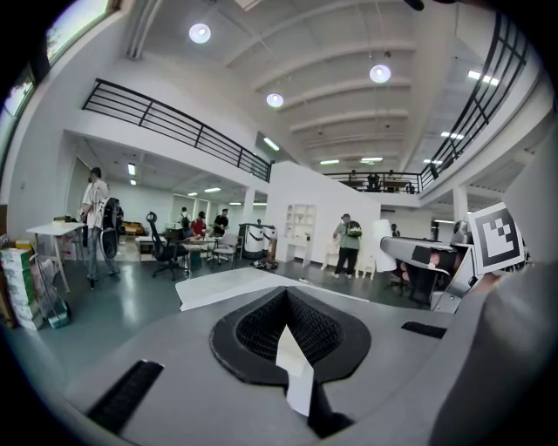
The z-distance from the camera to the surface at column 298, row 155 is 21 ft.
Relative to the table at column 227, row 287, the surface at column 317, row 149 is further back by 20 ft.
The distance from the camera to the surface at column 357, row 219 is 11 ft.
